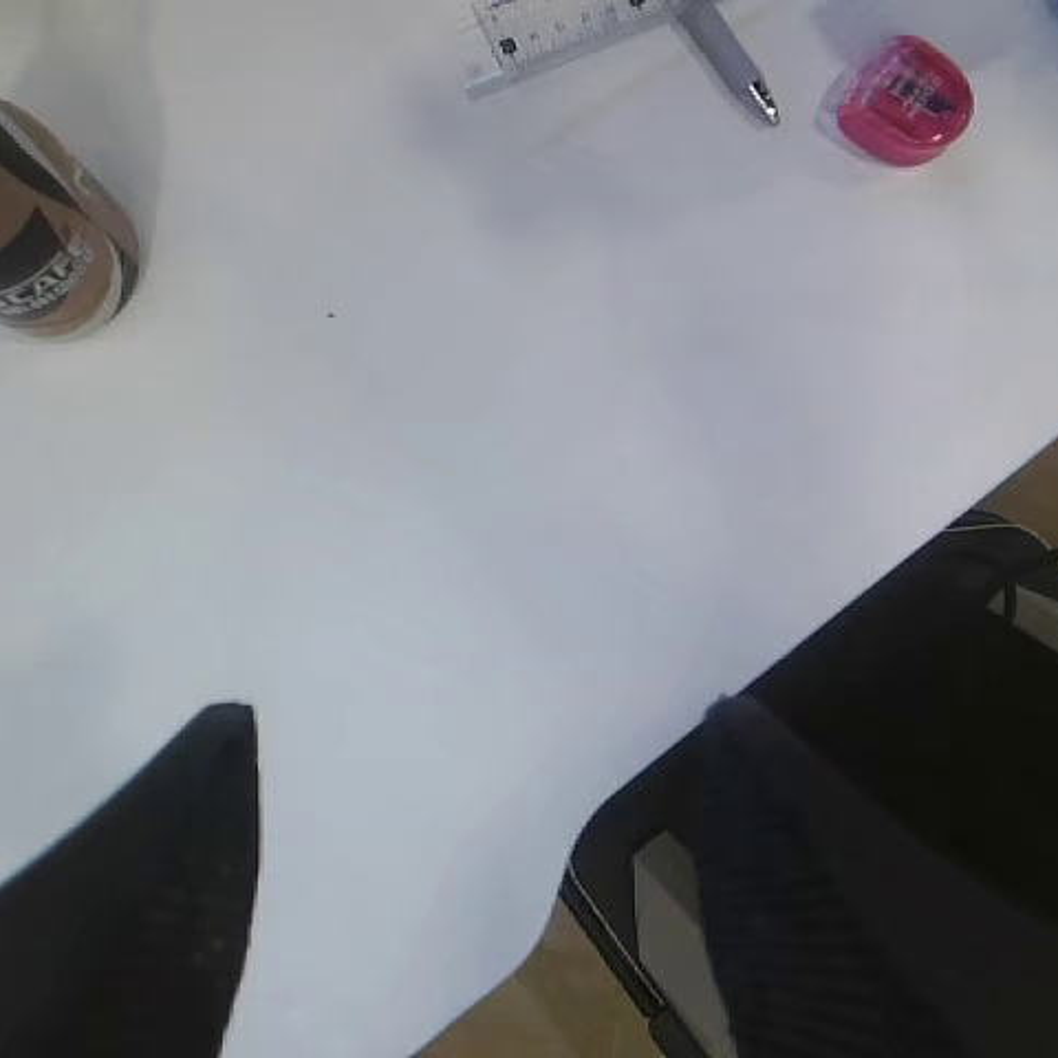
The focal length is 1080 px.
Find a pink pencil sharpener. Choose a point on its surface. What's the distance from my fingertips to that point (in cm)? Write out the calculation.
Where the fingertips would meet: at (478, 779), depth ≈ 12.0 cm
Pink pencil sharpener: at (909, 104), depth ≈ 37.6 cm
Forward = object depth - fingertip depth = 37.6 - 12.0 = 25.6 cm
Right of the fingertips ≈ 15.3 cm
Down from the fingertips ≈ -16.5 cm
Total distance = √(forward² + right² + down²) = √(25.6² + 15.3² + (-16.5)²) = 34.1 cm
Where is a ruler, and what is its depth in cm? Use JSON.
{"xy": [516, 38], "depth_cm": 39.7}
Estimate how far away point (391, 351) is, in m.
0.389
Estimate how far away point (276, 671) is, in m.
0.380
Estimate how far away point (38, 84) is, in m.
0.398
